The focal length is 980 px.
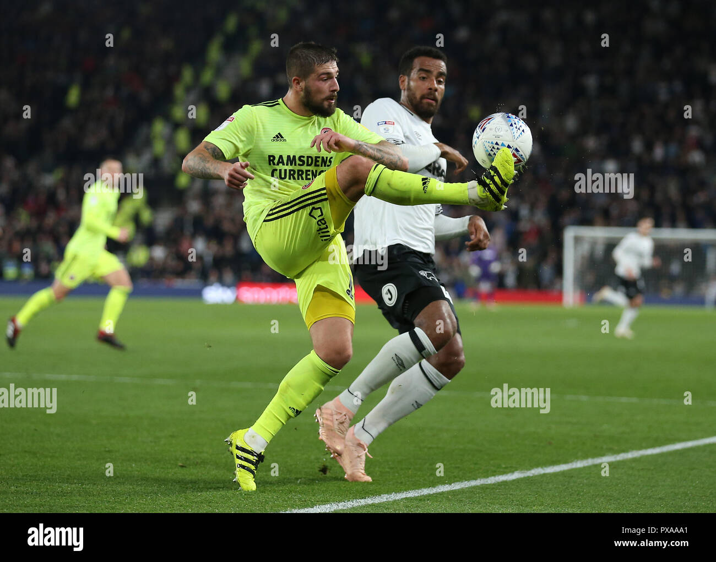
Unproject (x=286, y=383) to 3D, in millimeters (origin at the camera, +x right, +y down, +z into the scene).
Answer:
(-376, 536, 5109)

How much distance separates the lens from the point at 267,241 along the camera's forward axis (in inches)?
201

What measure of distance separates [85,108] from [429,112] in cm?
2894

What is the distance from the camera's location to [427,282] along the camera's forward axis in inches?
221

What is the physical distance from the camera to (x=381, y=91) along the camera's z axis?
2925cm

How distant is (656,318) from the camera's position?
21766 millimetres

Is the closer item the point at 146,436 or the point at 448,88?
the point at 146,436

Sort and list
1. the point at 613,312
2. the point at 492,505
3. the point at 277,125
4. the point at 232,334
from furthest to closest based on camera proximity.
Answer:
the point at 613,312, the point at 232,334, the point at 277,125, the point at 492,505

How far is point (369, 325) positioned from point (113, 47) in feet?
66.4

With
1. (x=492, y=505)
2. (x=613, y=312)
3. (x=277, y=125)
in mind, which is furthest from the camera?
(x=613, y=312)

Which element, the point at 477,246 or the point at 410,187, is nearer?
the point at 410,187

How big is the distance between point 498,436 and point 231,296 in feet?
69.3

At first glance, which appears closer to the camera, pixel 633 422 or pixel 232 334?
pixel 633 422

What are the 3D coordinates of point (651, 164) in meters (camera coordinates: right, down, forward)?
(8.02, -3.18, 26.69)

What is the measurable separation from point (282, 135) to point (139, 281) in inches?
963

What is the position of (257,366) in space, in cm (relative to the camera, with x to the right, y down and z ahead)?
(-117, 99, 1132)

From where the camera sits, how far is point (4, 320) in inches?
718

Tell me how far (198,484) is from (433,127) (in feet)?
77.5

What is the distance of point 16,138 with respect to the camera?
107ft

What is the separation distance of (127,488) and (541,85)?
25.5 metres

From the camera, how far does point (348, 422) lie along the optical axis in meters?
5.59

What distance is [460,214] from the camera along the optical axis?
24641mm

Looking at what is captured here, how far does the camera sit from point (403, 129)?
19.2 feet
